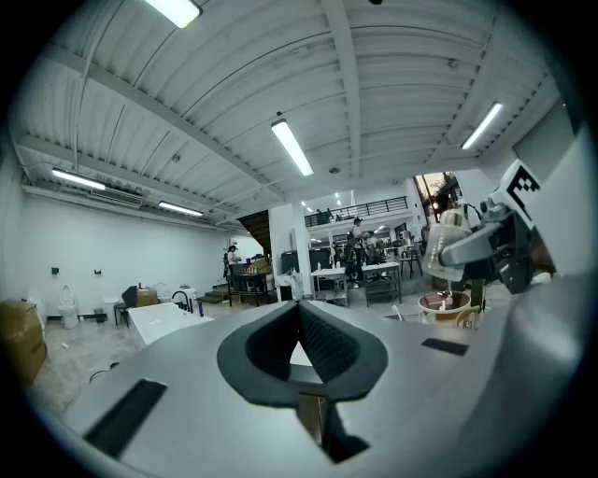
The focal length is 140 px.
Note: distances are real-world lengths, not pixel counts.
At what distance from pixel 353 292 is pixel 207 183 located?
403.6 cm

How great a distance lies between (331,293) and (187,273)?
14.246 ft

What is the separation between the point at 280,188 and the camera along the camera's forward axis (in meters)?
3.434

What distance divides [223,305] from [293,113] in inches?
179.52

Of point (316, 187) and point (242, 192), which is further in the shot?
point (316, 187)

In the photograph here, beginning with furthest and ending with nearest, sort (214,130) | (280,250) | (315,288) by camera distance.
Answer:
(280,250) → (315,288) → (214,130)

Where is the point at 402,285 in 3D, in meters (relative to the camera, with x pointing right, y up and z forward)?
(2.332, -1.118, 2.621)

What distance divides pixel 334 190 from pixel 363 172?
0.818 m

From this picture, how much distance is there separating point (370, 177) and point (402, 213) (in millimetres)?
3457

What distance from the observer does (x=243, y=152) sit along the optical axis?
202.2 centimetres

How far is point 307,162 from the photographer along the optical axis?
2.043 m

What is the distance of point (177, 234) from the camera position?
3.628 m

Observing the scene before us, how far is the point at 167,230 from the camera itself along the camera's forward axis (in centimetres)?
332.5

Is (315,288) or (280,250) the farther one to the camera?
(280,250)

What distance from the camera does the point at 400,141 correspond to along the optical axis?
195.6 centimetres

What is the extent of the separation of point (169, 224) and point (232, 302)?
10.020ft

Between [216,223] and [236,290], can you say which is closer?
[236,290]

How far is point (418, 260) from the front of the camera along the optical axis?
2.743 m

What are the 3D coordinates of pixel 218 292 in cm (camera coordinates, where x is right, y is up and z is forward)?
(-275.3, -199.8, 431.0)

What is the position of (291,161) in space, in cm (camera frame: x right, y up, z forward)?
(-10.4, 138.5, 243.9)

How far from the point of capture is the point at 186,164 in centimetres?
193.6

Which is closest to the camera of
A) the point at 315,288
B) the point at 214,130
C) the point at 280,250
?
the point at 214,130

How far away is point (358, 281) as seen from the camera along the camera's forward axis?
10.240 feet
